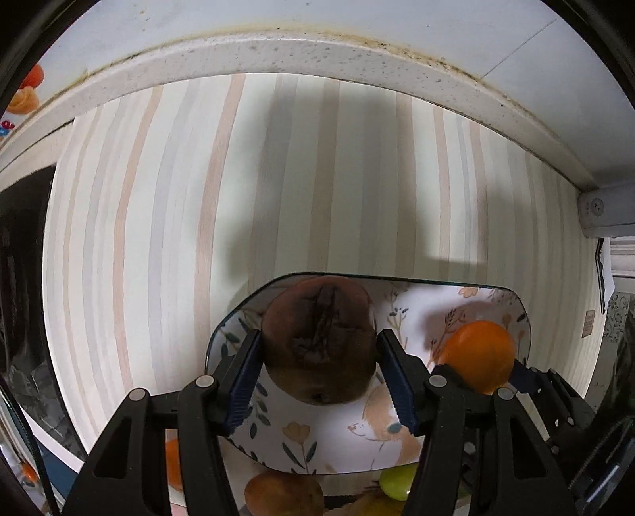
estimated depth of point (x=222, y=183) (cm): 15.4
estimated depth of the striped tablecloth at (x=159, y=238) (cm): 15.0
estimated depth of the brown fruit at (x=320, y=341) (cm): 9.5
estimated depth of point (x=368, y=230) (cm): 16.7
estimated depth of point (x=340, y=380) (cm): 9.6
